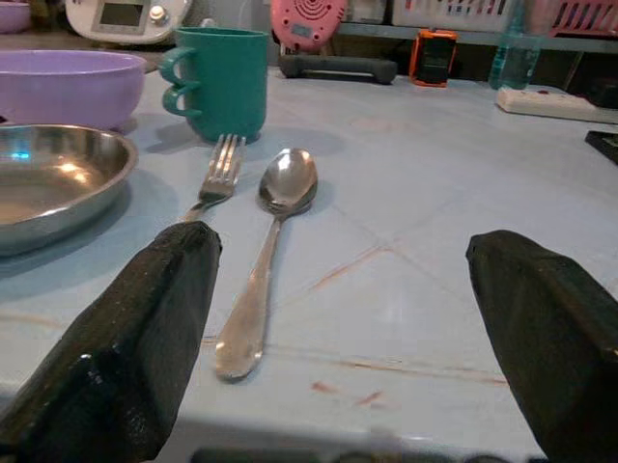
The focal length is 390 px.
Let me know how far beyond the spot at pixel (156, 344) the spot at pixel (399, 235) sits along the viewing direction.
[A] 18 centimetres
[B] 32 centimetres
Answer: [A]
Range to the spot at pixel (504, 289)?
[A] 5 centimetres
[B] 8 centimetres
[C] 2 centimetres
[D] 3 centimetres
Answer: [B]
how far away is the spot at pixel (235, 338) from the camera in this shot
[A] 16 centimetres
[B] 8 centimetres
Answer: [A]
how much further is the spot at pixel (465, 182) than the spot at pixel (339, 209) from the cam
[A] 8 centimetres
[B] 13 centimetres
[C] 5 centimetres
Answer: [C]
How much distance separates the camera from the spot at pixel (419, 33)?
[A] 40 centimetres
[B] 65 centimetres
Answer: [B]
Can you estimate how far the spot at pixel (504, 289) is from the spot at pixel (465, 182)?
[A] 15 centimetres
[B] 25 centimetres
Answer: [B]
